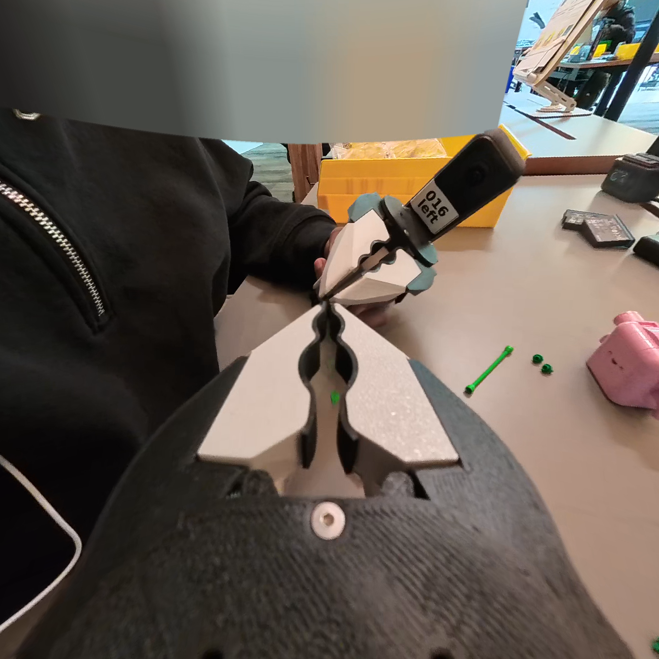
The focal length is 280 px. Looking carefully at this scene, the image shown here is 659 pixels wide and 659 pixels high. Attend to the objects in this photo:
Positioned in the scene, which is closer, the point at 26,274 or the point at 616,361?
the point at 26,274

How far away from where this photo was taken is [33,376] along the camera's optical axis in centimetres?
12.9

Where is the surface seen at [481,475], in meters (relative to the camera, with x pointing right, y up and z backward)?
(0.033, -0.032, -0.061)

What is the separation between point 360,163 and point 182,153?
0.252 meters

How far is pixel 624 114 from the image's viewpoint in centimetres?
399.1

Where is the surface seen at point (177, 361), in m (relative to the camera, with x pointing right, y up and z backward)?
(-0.118, -0.025, -0.215)

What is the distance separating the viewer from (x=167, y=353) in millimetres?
208

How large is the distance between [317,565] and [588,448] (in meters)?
0.240

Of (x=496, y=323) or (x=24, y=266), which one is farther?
(x=496, y=323)

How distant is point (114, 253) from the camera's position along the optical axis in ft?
0.612

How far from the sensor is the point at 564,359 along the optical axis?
248 mm

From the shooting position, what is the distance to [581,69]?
2972 mm

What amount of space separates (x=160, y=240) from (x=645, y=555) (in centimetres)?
36.9

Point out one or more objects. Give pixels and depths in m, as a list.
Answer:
- green rod (488, 370): 0.241 m
- pink block (631, 367): 0.199 m
- yellow bin (392, 185): 0.418 m

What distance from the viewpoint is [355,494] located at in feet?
0.606

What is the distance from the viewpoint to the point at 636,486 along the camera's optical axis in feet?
0.573

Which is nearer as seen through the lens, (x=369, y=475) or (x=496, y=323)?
(x=369, y=475)

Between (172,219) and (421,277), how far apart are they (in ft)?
0.683
